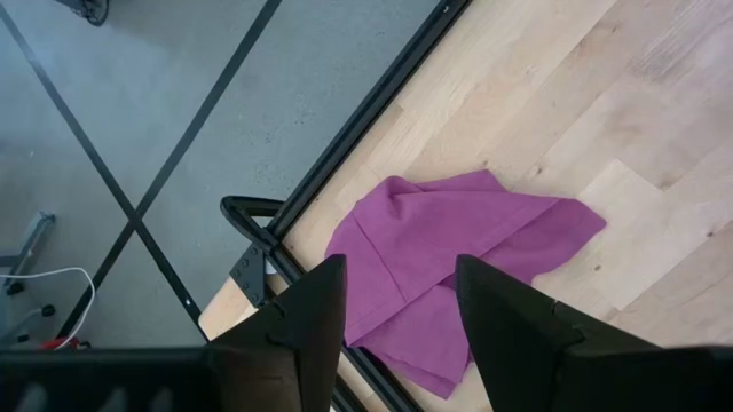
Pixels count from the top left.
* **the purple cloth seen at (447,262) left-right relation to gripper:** right
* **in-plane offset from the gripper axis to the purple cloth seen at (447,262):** 6.3 cm to the right and 11.2 cm down
